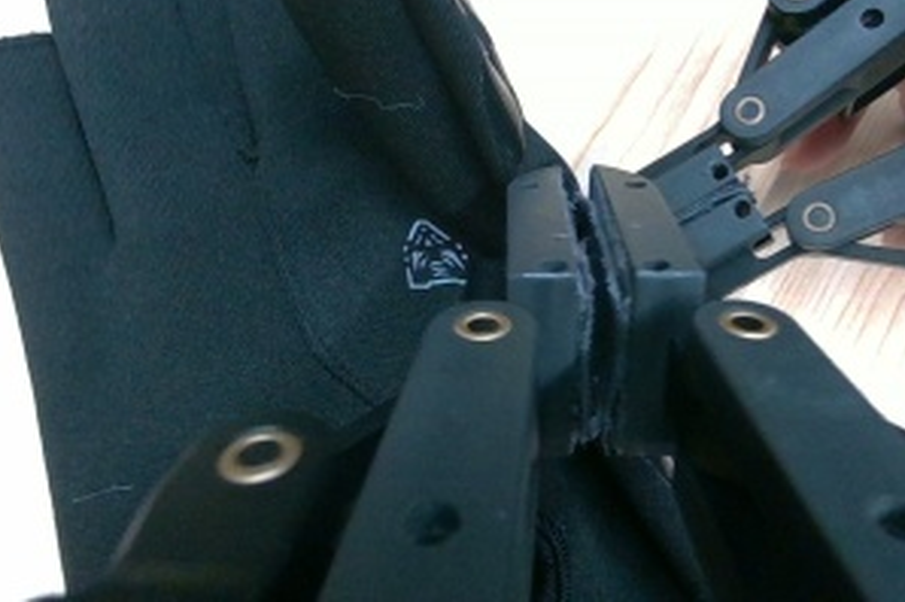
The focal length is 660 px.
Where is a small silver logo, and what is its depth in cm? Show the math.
Position in the image: (435, 256)
Edge pixels: (405, 253), (466, 253)
Size in the image = 466 - 405 = 61 px
Physical size ~ 1.3 cm
Depth = focal length * physical size / size in the image = 660 * 1.3 / 61 = 14.1 cm
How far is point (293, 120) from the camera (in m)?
0.146
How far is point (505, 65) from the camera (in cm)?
16.8
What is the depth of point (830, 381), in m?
0.064
